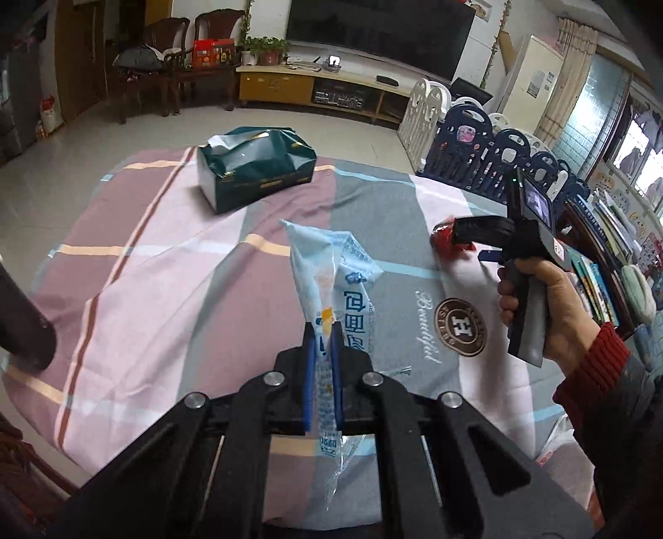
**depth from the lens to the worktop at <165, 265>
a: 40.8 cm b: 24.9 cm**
b

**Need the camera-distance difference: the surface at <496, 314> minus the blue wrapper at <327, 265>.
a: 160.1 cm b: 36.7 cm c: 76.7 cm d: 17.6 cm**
d

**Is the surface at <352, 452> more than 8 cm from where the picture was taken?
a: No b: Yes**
b

